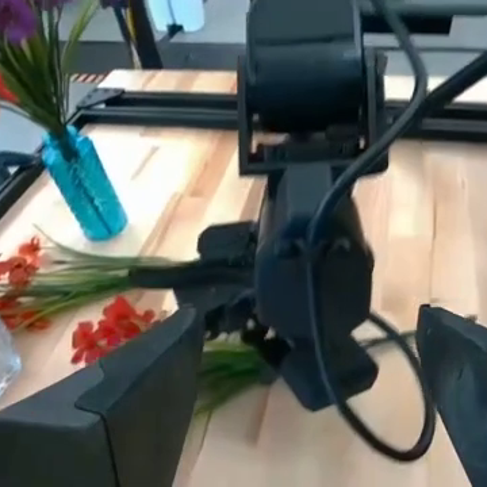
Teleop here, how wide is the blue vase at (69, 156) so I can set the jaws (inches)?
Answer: 2.0 inches
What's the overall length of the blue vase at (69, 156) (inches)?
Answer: 4.9 inches
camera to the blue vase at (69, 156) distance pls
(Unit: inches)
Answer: 17.8 inches
